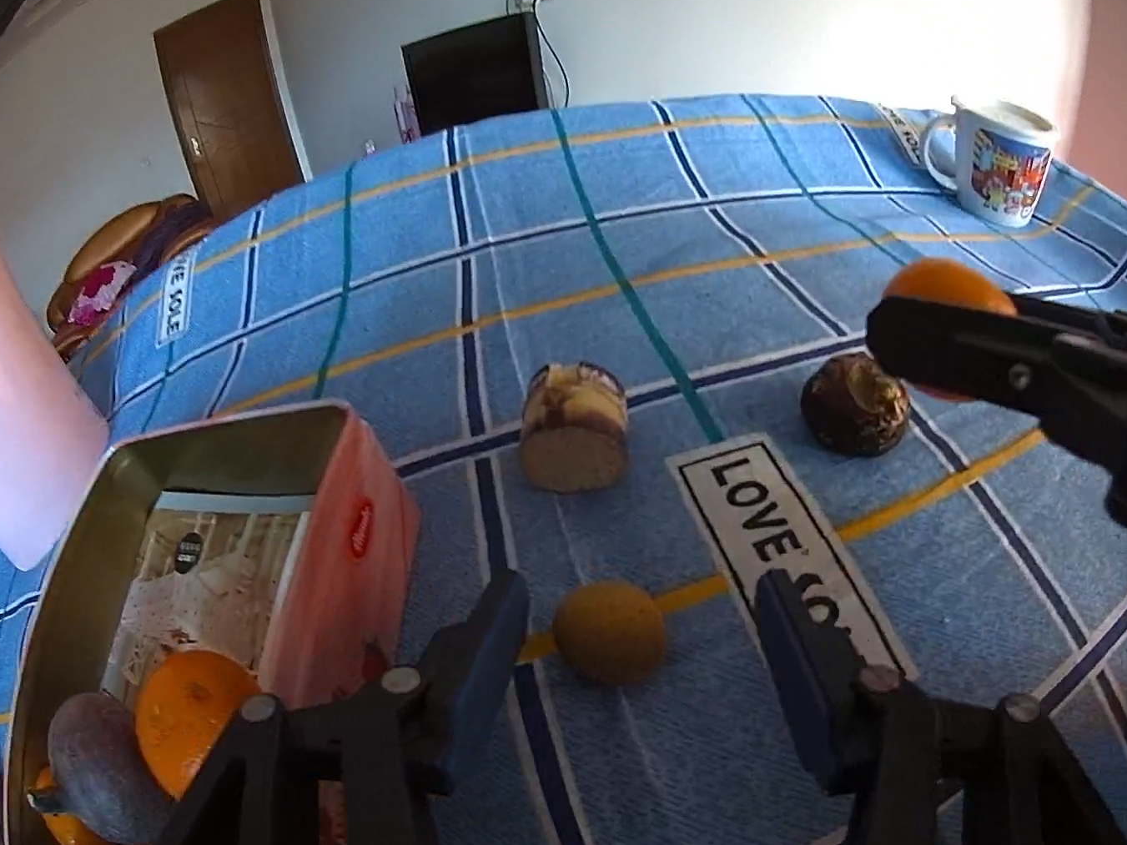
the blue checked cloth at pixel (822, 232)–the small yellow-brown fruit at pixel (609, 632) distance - 26.8 cm
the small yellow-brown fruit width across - 2.7 cm
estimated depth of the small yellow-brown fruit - 11.1 cm
